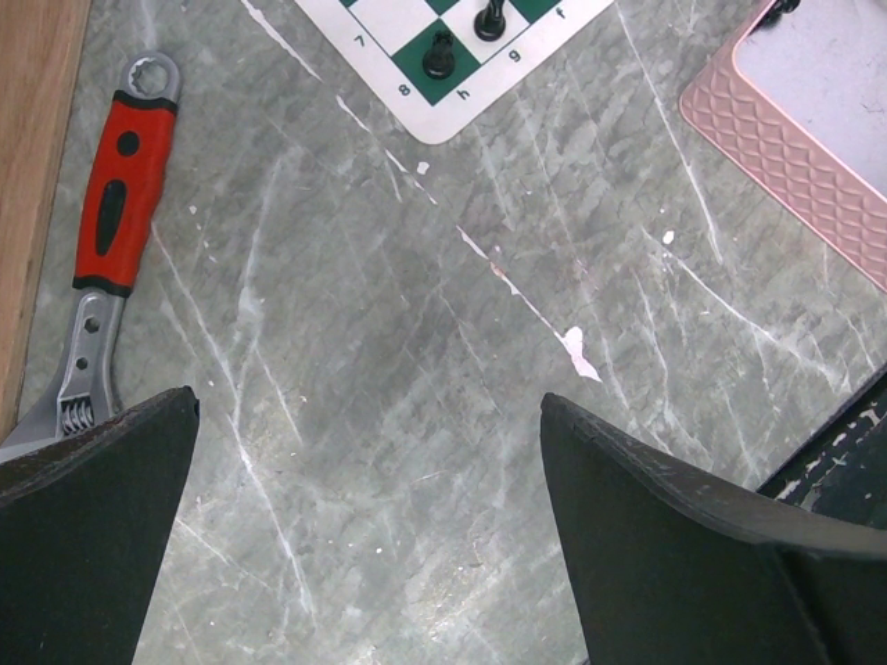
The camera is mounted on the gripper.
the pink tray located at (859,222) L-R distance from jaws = 247 mm to the right.
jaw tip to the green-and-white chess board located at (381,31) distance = 266 mm.
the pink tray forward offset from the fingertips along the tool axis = 161 mm.
